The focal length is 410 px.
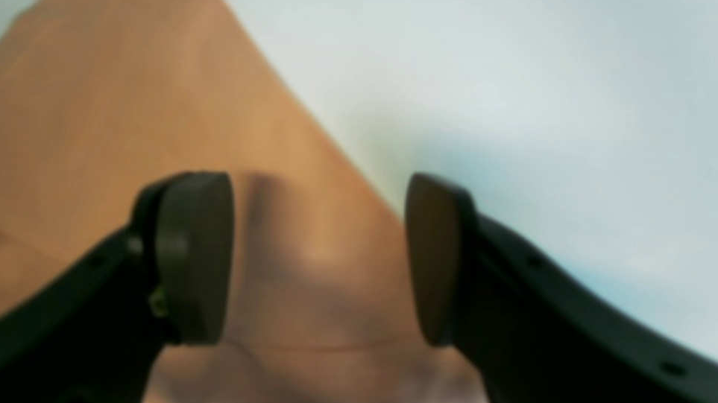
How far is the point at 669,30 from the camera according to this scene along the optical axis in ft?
0.462

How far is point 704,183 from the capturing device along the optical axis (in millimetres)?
128

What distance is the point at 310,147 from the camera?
154 millimetres

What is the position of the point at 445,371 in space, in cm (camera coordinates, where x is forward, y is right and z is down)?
(12.8, 2.7, 5.3)

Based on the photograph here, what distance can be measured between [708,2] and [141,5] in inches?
8.21

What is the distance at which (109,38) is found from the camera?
17.4 centimetres

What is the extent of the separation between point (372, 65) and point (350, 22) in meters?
0.021

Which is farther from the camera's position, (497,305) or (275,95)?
(275,95)

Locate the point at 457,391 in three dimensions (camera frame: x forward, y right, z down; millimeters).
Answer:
(126, 30, 58)

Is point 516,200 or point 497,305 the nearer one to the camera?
point 497,305

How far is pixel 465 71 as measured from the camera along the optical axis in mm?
149

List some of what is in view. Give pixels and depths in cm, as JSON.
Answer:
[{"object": "sleeve", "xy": [100, 104], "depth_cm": 17.0}]

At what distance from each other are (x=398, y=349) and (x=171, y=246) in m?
0.085

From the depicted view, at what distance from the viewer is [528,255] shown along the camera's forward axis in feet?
0.257

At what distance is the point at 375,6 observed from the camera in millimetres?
160

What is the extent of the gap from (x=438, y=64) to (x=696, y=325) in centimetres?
10.9

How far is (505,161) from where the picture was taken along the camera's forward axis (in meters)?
0.139
